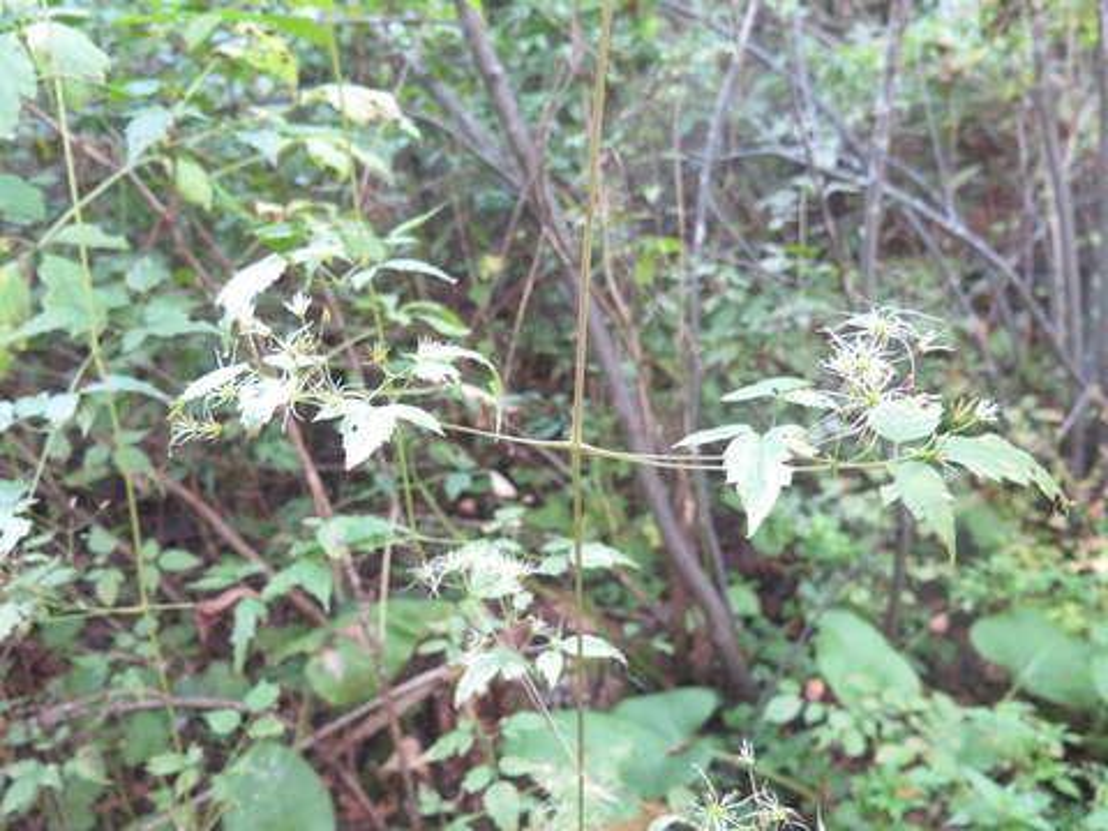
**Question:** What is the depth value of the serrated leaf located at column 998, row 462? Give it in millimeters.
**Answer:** 658 mm from the camera.

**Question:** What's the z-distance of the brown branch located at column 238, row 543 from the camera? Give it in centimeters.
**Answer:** Maybe 116.2 cm.

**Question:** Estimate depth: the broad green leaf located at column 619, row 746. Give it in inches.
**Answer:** 43.9 in from the camera.

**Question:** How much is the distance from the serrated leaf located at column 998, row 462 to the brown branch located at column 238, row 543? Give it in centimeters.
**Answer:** Around 73.6 cm.

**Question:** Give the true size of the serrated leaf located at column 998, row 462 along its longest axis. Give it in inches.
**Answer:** Best guess, 2.6 in.

